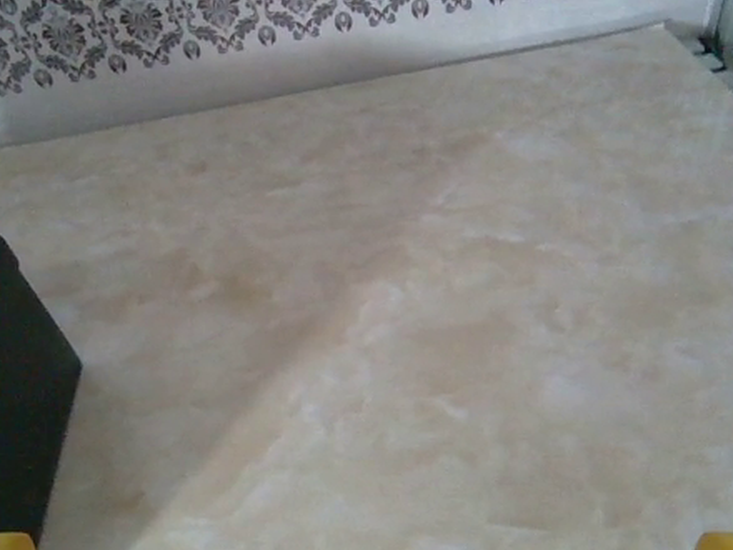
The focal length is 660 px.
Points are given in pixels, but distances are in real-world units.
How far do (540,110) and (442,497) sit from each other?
0.303 meters

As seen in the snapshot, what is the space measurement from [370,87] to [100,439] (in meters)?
0.338

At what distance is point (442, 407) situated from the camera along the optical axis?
0.293 metres

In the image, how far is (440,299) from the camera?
344mm

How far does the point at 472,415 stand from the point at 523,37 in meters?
0.367

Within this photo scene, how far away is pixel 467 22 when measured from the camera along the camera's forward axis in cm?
52.8

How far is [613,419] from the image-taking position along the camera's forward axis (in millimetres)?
277

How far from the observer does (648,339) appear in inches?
12.08

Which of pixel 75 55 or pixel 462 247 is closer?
pixel 462 247

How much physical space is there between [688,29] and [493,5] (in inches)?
6.59

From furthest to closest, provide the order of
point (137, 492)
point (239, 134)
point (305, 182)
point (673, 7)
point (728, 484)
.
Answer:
point (673, 7) → point (239, 134) → point (305, 182) → point (137, 492) → point (728, 484)

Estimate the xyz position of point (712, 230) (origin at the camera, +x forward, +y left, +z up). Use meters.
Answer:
(0.354, -0.186, 0.024)

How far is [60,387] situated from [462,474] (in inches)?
7.71

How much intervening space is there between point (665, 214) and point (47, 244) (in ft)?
1.246

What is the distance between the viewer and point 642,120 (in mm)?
441

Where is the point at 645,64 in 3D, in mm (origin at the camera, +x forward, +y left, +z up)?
(495, -206, 155)

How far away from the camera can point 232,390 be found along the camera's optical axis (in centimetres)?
31.6

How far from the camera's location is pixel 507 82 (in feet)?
1.642

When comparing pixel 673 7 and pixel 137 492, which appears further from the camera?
pixel 673 7

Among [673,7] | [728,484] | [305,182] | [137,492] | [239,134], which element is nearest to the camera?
[728,484]

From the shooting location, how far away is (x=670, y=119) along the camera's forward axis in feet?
1.437

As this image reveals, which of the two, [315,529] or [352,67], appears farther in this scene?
[352,67]

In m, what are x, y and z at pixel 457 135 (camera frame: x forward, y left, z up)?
(0.455, -0.062, 0.094)
